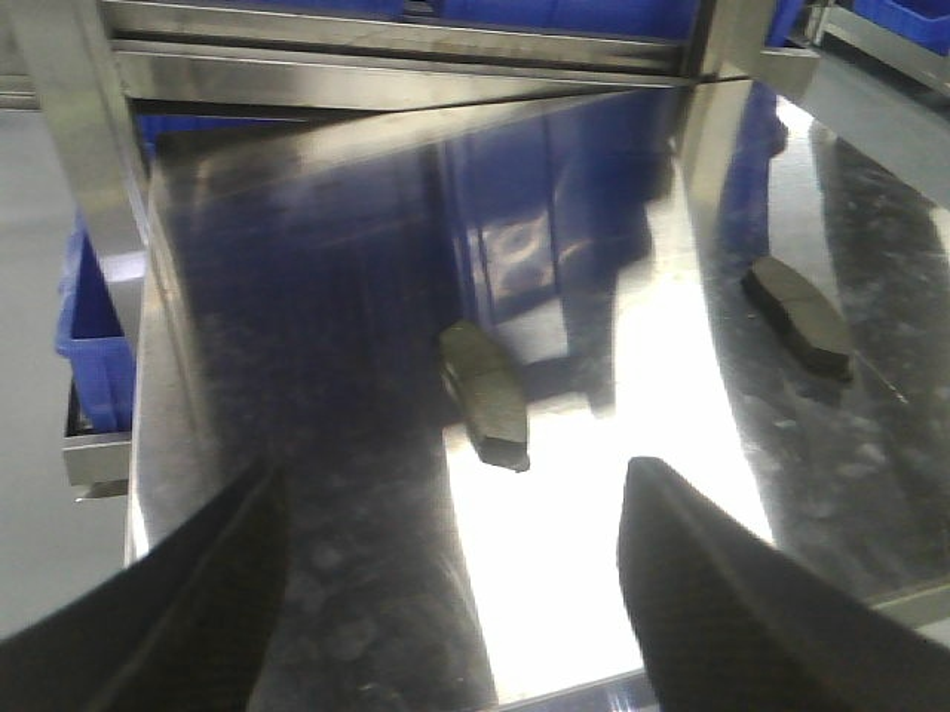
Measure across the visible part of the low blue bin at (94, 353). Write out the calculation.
True size ≈ 21.4 cm
Opposite edges: (64, 273), (124, 430)
Size in pixels = √((124 − 64)² + (430 − 273)²) = 168 px
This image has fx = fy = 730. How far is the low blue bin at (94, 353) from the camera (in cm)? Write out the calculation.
Distance from the camera = focal length × true size / size in pixels = 730 × 21.4 / 168 = 93.0 cm
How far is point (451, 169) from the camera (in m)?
0.619
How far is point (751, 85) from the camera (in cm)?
77.6
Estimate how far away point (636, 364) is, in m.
0.441
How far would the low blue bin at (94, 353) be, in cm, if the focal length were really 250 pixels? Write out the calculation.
Distance from the camera = focal length × true size / size in pixels = 250 × 21.4 / 168 = 31.8 cm
